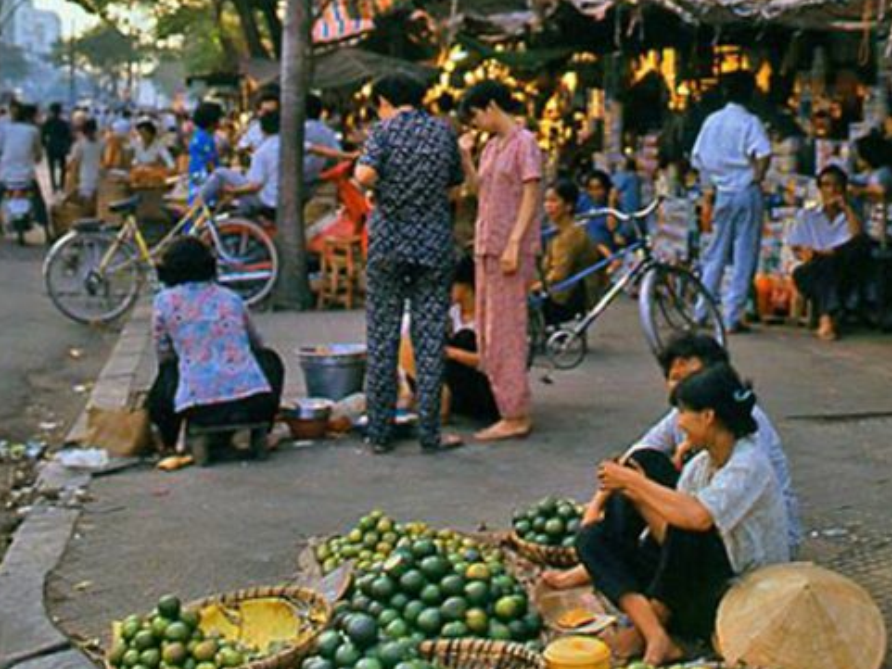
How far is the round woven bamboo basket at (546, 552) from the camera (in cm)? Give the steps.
Opposite edges: (507, 543), (578, 562)
Physical span ≈ 27.4 cm
Span in the image = sqrt((578 - 507)^2 + (562 - 543)^2) = 73 px
Focal length ≈ 1620 px
Distance from the camera = focal length * physical span / span in the image = 1620 * 27.4 / 73 = 608.1 cm
